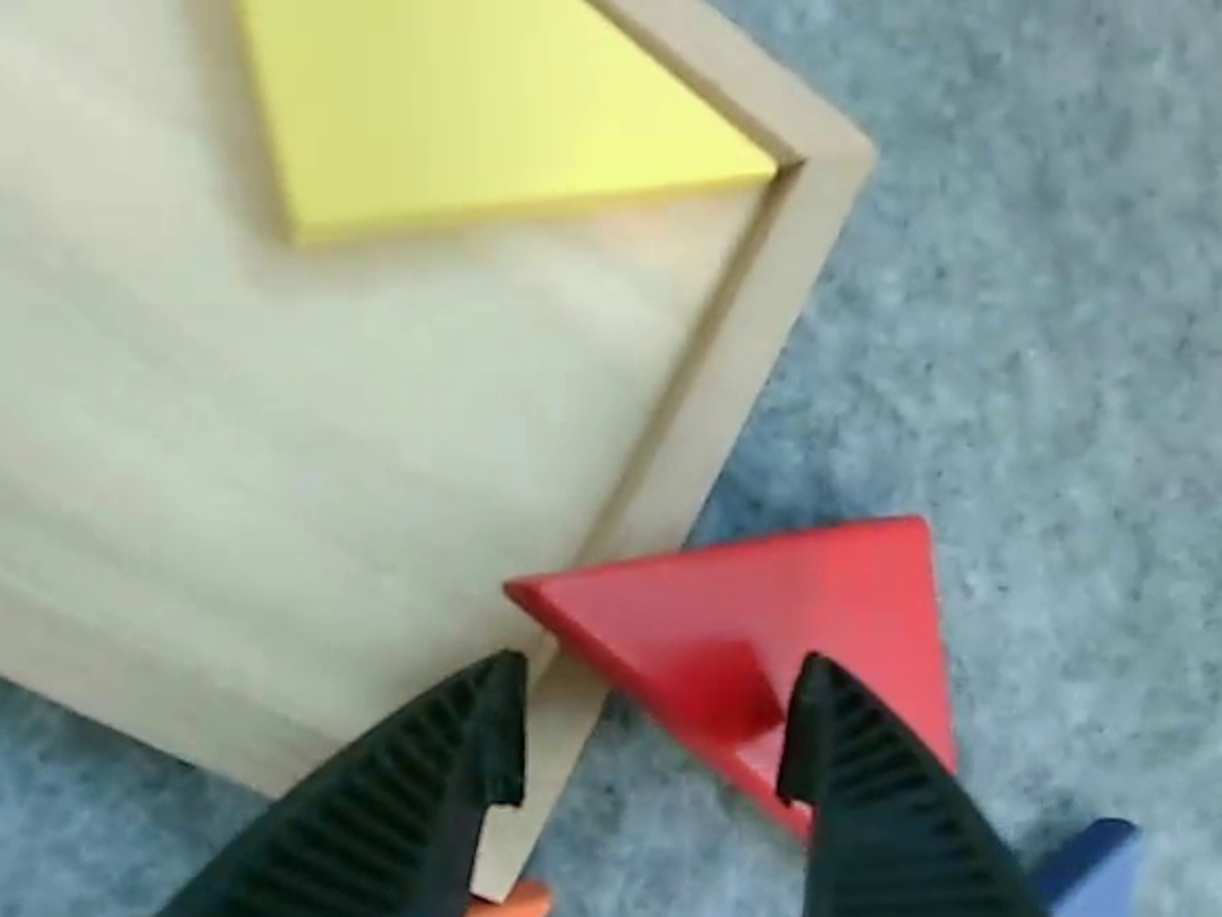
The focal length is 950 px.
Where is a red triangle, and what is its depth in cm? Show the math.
Pixel: (778, 620)
Opposite edges: (717, 546), (763, 810)
Span in the image = √((763 − 717)² + (810 − 546)²) = 268 px
Real span ≈ 3.7 cm
Depth = focal length × real span / span in the image = 950 × 3.7 / 268 = 13.1 cm
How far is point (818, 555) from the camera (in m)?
0.130
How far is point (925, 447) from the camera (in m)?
0.154
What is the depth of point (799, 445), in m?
0.146
